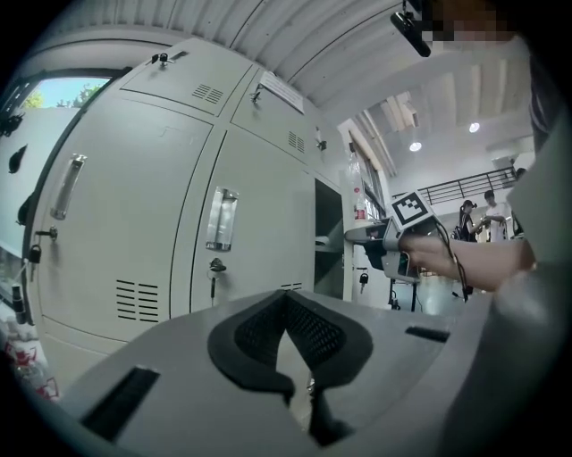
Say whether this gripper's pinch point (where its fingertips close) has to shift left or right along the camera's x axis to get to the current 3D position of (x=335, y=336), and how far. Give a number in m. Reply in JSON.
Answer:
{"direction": "right", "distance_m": 0.018}

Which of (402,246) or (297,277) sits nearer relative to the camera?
(402,246)

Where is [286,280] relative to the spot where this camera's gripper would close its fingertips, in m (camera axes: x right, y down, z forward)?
(-0.005, 0.071, 0.185)

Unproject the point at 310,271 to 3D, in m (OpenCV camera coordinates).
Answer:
(0.069, 0.123, 0.350)

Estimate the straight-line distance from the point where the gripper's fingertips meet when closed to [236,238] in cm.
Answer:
16.3

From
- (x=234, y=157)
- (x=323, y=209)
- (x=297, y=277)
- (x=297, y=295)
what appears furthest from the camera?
(x=323, y=209)

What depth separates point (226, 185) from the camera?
0.784ft

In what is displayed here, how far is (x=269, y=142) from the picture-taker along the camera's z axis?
0.324 m

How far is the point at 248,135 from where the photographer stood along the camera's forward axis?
0.286 meters

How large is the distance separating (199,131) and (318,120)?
562mm

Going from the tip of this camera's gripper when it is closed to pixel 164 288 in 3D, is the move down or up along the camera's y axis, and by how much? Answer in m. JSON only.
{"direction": "down", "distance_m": 0.040}

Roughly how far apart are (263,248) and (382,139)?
18.717 feet

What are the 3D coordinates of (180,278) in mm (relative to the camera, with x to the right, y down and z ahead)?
(-160, 81, 170)

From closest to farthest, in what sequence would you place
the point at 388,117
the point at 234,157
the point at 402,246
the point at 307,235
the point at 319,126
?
the point at 402,246 < the point at 234,157 < the point at 307,235 < the point at 319,126 < the point at 388,117

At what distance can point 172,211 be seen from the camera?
0.175 m

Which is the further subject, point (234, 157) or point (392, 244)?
point (234, 157)

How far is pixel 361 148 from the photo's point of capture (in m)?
3.941

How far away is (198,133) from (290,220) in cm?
27.9

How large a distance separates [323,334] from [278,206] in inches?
10.71

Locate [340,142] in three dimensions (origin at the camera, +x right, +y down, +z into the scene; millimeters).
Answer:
(307, -471, 656)

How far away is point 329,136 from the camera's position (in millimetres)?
577

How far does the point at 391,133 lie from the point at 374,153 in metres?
0.958

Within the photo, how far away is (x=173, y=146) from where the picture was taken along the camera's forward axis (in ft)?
0.590

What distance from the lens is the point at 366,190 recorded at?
11.144ft

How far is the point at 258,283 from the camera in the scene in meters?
0.251

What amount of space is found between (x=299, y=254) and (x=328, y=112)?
1.696 m

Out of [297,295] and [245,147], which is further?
[245,147]
